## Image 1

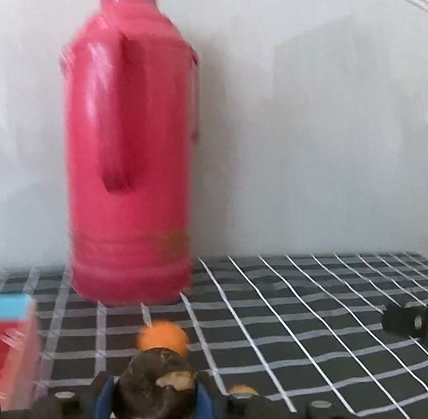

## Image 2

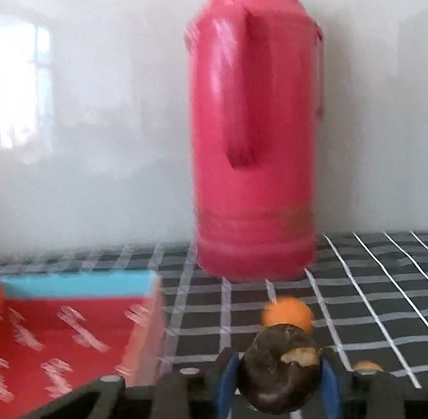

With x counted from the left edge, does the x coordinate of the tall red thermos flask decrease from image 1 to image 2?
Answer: No
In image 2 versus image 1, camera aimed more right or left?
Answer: Left
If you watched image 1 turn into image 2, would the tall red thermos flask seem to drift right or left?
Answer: Right
